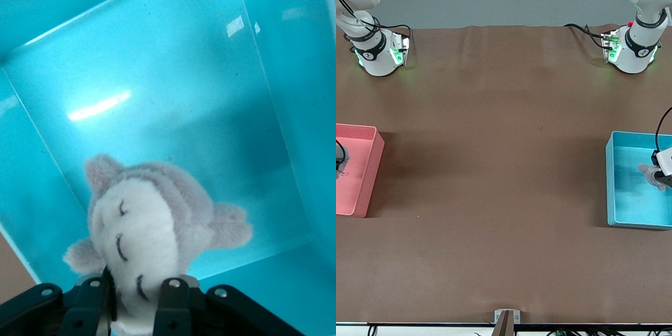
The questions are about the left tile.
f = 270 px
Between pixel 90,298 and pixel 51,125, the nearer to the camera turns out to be pixel 90,298.
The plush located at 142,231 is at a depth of 12.2 centimeters.
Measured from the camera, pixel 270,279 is 28.3 centimeters away.
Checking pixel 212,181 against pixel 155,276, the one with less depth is pixel 155,276.
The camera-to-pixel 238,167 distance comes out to 27.7 centimeters.
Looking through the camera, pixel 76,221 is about 27.1 centimeters away.
